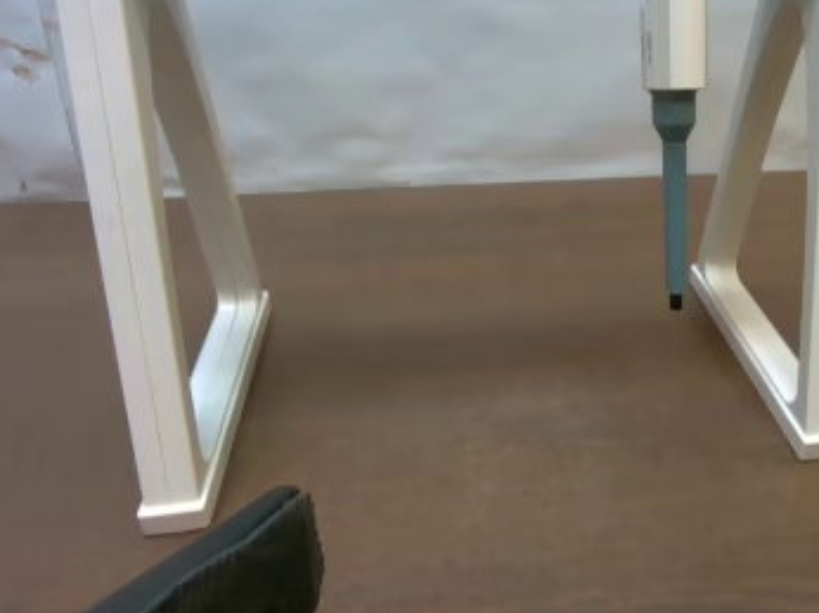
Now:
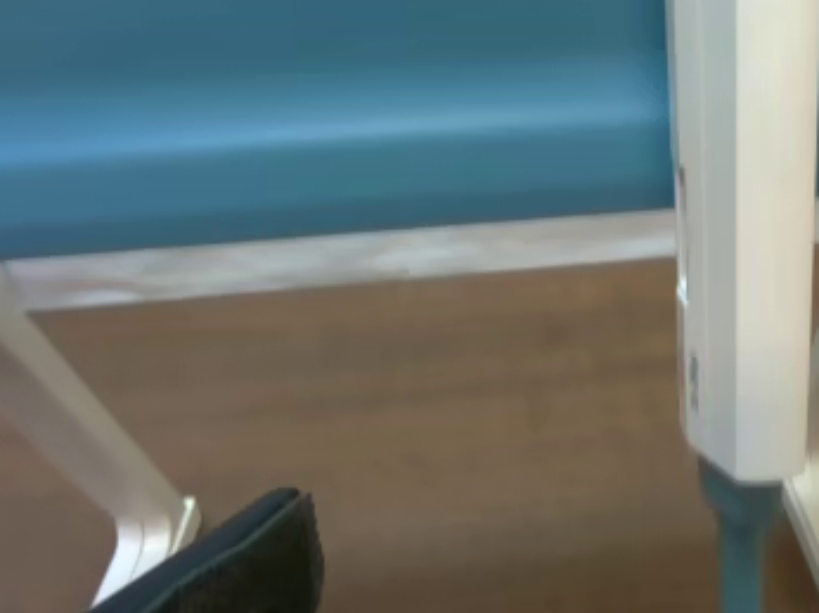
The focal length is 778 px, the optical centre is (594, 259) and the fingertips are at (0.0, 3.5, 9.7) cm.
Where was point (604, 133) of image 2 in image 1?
out of view
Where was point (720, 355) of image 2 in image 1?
[661, 23]
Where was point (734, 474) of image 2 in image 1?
[669, 85]
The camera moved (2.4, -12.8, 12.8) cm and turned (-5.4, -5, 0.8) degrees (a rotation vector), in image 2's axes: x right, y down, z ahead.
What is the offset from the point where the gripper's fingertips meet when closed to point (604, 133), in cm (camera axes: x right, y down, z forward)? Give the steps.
Same point in image 1: out of view, so can't triangulate
Estimated depth: about 15.8 cm
Right of the camera = (x - centre x) * depth / focal length = (604 - 594) * 15.8 / 778 = 0.2 cm
Down from the camera = (y - centre y) * depth / focal length = (133 - 259) * 15.8 / 778 = -2.6 cm
Offset = (right, down, depth) - fingertips = (0.2, -2.6, 15.8) - (0.0, 3.5, 9.7) = (0.2, -6.1, 6.1) cm
Is that point where the fingertips would close? no
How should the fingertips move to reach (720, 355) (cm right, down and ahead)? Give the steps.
Same point in image 1: (661, 23)
Lens distortion: small
Corrected for the turn = (661, 23) rotated by (5.4, 5, -0.8) degrees = (730, -64)
Shift in y = -64 - 355 = -419 px
Pixels from centre = -64 - 259 = -323 px
Depth = (focal length * move down - pixels from centre * move ahead) / shift = (778 * (-12.8) - (-323) * 12.8) / (-419) = (-9958.4 - (-4134.4)) / (-419) = -5824 / (-419) = 13.9 cm
Right of the camera = (x - centre x) * depth / focal length = (720 - 594) * 13.9 / 778 = 2.3 cm
Down from the camera = (y - centre y) * depth / focal length = (355 - 259) * 13.9 / 778 = 1.7 cm
Offset = (right, down, depth) - fingertips = (2.3, 1.7, 13.9) - (0.0, 3.5, 9.7) = (2.3, -1.8, 4.2) cm
Is that point where the fingertips would close? no
